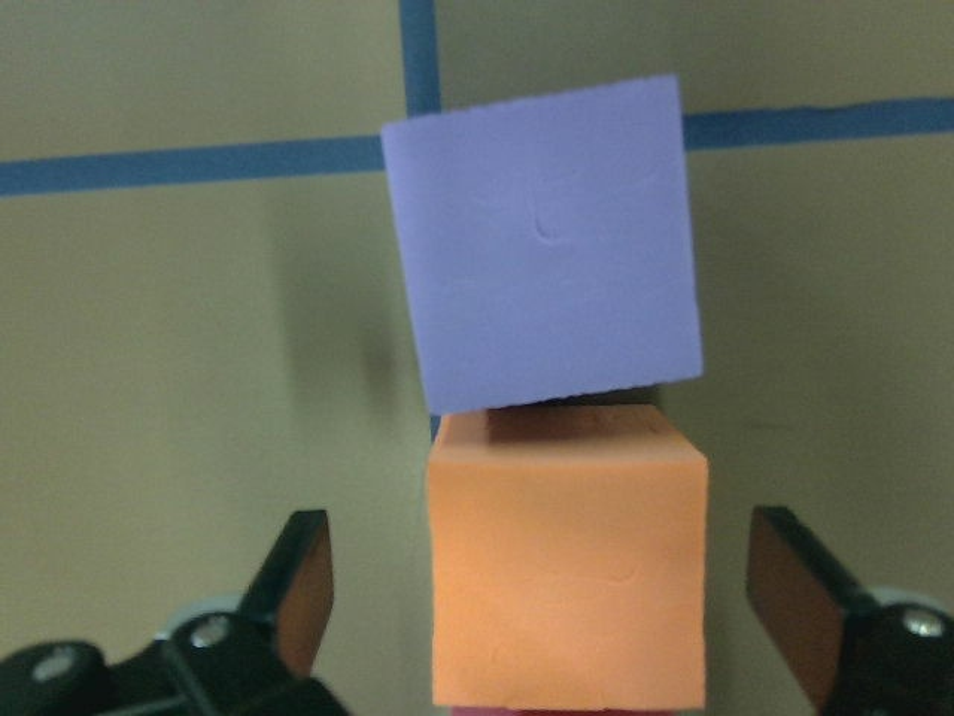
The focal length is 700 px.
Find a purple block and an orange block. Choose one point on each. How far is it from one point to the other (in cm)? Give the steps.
Purple block: pixel (541, 208), depth: about 13.7 cm
Orange block: pixel (568, 510), depth: about 14.6 cm
Offset in the image plane: about 6.2 cm
Depth offset = 14.6 - 13.7 = 0.9 cm
Straight-line distance = sqrt(offset in the image plane^2 + depth offset^2) = sqrt(6.2^2 + 0.9^2) = 6.3 cm
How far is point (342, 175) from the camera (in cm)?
20.0
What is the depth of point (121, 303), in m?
0.207
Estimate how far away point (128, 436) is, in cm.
21.3
